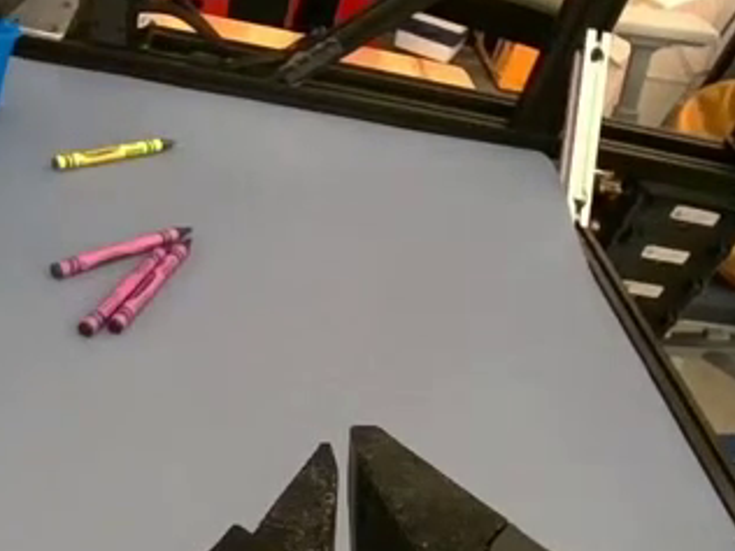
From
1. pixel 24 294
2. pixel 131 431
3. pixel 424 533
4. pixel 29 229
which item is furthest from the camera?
pixel 29 229

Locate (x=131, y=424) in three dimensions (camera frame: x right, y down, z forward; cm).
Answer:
(-10.6, 6.6, 32.2)

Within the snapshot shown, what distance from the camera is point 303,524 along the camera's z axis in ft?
0.235

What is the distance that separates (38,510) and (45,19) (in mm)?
439

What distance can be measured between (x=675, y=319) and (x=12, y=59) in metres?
0.671

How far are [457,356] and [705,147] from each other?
44.6cm

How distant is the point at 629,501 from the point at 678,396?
4.13 inches

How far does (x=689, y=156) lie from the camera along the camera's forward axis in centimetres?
73.4

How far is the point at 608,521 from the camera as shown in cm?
37.0

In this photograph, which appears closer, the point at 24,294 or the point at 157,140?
the point at 24,294

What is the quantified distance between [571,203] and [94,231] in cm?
36.5

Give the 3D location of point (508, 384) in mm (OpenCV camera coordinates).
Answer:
(75, 61, 426)

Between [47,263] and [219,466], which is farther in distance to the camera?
[47,263]

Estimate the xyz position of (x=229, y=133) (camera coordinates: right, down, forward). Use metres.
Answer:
(-0.104, -0.104, 0.554)

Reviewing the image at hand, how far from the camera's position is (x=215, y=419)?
0.340 meters

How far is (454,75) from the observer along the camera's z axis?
2.514 ft

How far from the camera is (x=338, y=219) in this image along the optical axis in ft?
1.657

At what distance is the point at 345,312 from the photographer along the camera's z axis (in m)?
0.432

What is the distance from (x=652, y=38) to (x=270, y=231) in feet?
3.933

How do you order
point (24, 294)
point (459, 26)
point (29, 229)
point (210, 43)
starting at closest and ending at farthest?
point (24, 294) < point (29, 229) < point (210, 43) < point (459, 26)

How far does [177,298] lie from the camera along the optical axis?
1.301 ft

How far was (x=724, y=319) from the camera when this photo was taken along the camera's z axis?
127.2cm

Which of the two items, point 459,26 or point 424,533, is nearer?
point 424,533
